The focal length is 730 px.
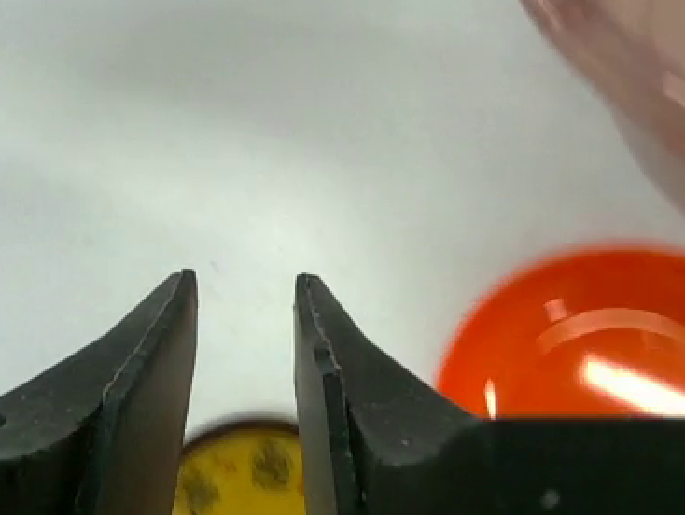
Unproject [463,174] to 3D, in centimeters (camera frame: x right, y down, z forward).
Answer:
(5.9, -4.1, 36.6)

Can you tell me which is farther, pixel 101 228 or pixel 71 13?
pixel 71 13

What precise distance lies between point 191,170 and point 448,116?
156 mm

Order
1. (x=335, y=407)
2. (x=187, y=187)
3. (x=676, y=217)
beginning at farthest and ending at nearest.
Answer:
1. (x=187, y=187)
2. (x=676, y=217)
3. (x=335, y=407)

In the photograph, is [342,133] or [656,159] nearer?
[656,159]

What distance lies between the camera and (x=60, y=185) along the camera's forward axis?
471 mm

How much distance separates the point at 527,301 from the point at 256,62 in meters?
0.221

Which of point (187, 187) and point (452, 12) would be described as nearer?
point (452, 12)

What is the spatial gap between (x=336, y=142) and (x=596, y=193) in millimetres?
136

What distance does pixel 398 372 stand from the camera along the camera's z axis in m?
0.094

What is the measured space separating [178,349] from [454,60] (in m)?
0.302

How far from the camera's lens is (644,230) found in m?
0.327

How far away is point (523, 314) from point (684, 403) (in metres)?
0.069

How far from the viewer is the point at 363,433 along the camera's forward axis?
72mm

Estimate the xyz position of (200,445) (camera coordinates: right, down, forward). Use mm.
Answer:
(-72, 94, 368)

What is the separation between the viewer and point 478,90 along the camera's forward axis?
1.234 feet

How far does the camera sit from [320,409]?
0.089m

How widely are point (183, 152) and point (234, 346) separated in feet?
0.425

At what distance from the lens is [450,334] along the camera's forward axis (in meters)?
0.346

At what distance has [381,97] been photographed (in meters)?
0.397

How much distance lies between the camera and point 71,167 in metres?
0.473

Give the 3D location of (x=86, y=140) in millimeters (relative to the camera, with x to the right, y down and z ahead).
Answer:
(-172, -78, 475)

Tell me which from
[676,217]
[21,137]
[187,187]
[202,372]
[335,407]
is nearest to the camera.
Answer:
[335,407]
